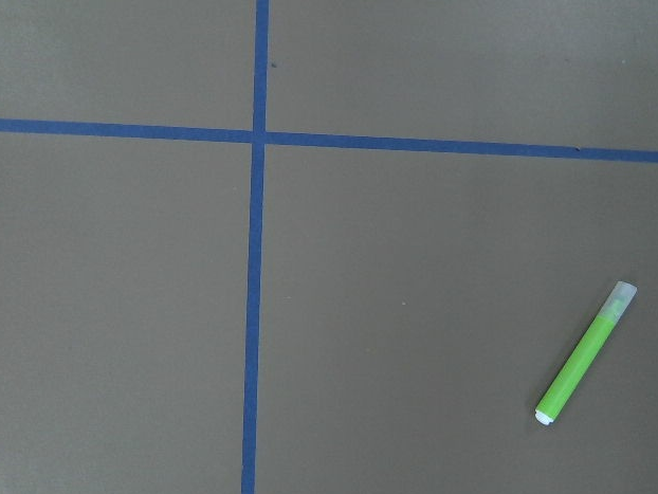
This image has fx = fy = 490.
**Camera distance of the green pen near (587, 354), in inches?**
The green pen near (587, 354) sits about 15.5 in away.

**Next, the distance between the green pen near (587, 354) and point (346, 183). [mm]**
About 238 mm apart.

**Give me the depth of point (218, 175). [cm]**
The depth is 38.5 cm.

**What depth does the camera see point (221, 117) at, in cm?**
Roughly 38.7 cm from the viewpoint.

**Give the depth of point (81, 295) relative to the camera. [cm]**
It's roughly 37.1 cm from the lens.

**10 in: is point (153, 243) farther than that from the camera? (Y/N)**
Y

